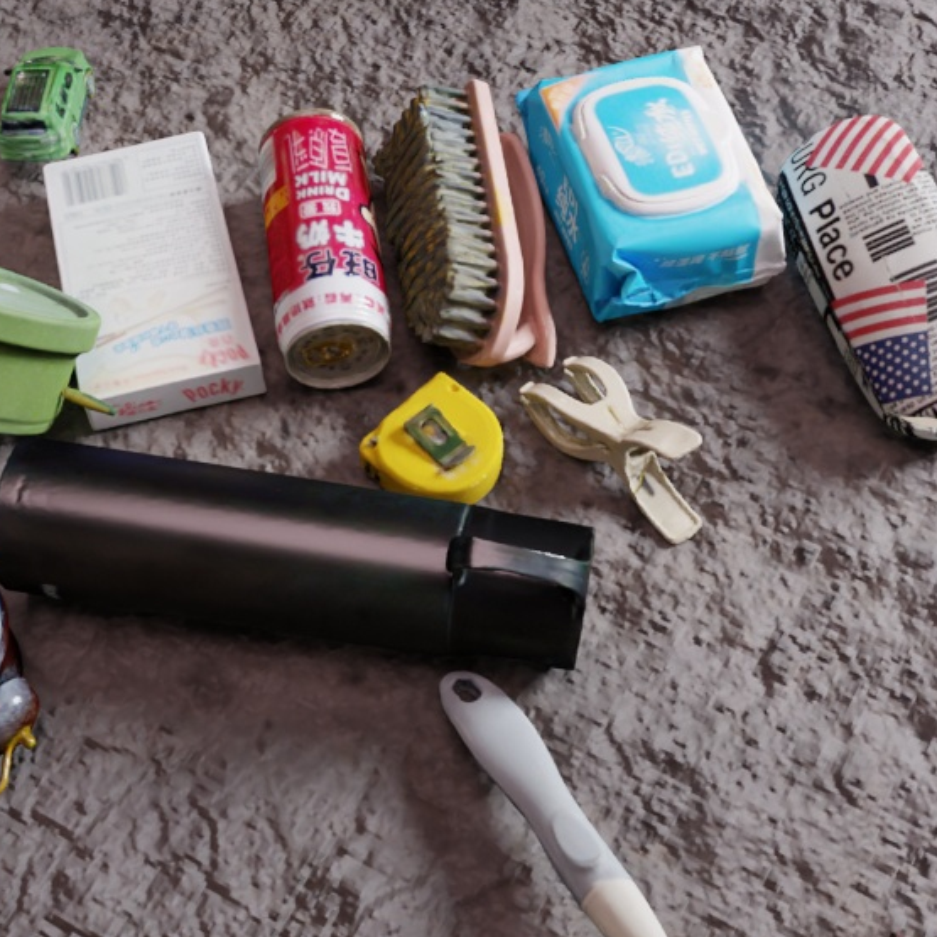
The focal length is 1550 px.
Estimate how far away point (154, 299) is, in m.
0.74
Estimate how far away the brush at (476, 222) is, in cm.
73.0
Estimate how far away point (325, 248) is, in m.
0.71
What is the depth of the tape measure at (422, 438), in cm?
68.8
